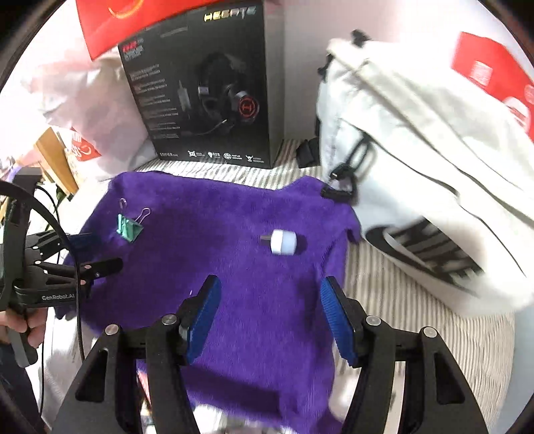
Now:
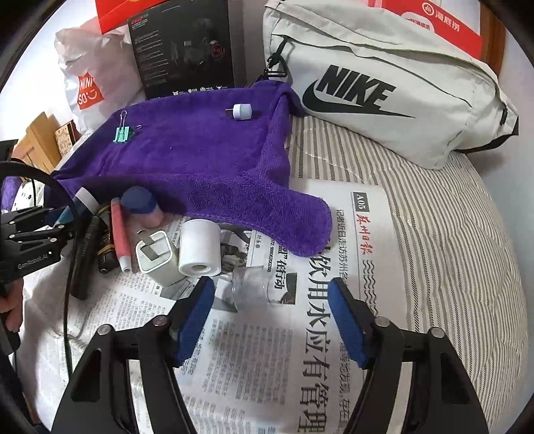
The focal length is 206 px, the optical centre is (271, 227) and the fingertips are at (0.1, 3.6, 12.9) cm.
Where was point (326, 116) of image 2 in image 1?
[389, 257]
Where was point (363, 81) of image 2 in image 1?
[450, 250]
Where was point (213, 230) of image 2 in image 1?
out of view
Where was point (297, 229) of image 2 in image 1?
out of view
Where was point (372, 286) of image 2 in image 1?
out of view
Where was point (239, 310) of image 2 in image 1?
out of view
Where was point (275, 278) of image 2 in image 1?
out of view
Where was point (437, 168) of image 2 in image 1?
[473, 318]
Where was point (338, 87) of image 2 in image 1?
[417, 244]
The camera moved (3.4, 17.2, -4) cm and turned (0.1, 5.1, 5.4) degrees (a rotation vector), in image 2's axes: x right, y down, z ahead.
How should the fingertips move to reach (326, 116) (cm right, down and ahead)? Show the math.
Same point in image 1: (389, 257)
Lens distortion: too large to triangulate
Estimated depth: about 24.3 cm
Right of the camera: about 7.5 cm
Down from the camera: about -15.1 cm
From the fingertips = (right, down, depth) - fingertips = (7.5, -15.1, 24.3) - (0.1, 3.6, 12.9) = (7.4, -18.7, 11.4) cm
Between the fingers? no
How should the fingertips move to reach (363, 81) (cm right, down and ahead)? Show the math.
Same point in image 1: (450, 250)
Lens distortion: too large to triangulate
Estimated depth: about 17.2 cm
Right of the camera: about 10.4 cm
Down from the camera: about -16.5 cm
From the fingertips = (right, down, depth) - fingertips = (10.4, -16.5, 17.2) - (0.1, 3.6, 12.9) = (10.3, -20.1, 4.3) cm
Between the fingers? no
